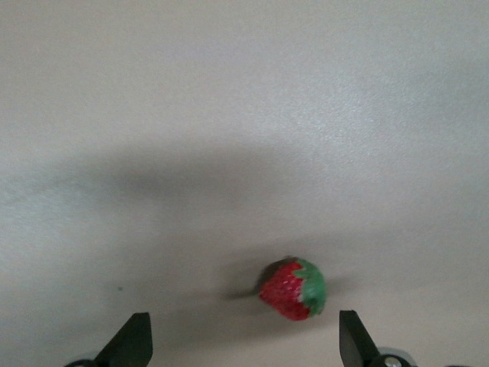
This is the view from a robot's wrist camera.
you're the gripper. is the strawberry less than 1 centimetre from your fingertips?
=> No.
